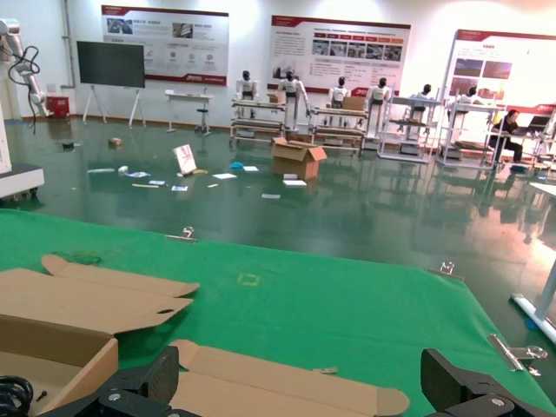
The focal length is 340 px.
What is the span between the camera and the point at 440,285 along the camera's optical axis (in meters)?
0.701

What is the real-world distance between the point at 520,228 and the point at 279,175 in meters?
2.754

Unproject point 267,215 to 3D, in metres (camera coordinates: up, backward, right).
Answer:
(-0.047, -3.180, -0.118)

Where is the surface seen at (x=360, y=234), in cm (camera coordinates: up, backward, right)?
(-20.6, -291.3, 68.5)

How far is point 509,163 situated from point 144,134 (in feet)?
20.503

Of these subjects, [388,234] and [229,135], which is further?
[229,135]

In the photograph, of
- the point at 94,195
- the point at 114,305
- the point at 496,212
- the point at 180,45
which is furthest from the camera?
the point at 180,45

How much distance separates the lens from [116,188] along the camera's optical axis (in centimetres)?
349.8

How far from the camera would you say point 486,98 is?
5.210 meters

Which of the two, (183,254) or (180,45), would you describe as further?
(180,45)

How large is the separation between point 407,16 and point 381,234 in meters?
4.153

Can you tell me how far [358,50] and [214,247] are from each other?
5.683 meters

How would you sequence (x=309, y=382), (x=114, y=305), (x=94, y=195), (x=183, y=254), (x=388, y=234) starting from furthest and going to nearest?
(x=94, y=195), (x=388, y=234), (x=183, y=254), (x=114, y=305), (x=309, y=382)

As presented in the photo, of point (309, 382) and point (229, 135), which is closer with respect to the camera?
point (309, 382)

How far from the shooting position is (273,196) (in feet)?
12.094

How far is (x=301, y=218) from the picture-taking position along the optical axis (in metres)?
3.178

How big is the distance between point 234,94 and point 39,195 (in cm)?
385.8

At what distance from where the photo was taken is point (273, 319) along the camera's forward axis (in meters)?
0.553

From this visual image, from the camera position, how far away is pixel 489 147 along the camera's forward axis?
5376 mm

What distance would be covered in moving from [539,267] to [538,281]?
0.958 feet

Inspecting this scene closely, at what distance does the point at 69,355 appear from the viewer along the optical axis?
16.75 inches

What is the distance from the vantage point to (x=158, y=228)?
8.927 feet

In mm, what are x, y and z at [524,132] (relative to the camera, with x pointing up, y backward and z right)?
(1193, -5121, 3719)
